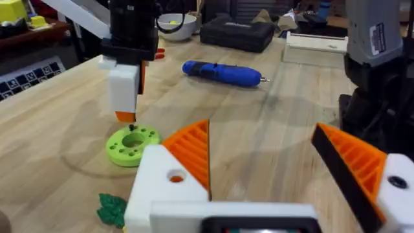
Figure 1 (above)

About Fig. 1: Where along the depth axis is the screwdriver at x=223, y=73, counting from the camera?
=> Approximately 58.4 cm.
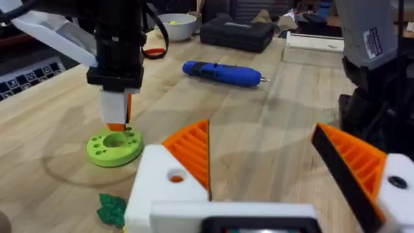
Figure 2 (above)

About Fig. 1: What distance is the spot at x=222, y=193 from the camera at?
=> Close to 34.0 cm.
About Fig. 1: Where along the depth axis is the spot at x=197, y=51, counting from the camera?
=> The depth is 79.2 cm.
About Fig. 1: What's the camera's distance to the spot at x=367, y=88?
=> It's about 38.2 cm away.
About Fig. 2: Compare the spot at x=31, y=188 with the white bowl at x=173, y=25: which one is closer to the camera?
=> The spot at x=31, y=188 is the nearer one.
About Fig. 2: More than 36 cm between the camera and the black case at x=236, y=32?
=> Yes.
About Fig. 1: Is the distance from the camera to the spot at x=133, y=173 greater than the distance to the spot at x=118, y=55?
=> Yes.
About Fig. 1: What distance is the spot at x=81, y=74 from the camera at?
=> 64.1 cm or so.
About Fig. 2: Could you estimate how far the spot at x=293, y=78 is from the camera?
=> Looks like 63.7 cm.
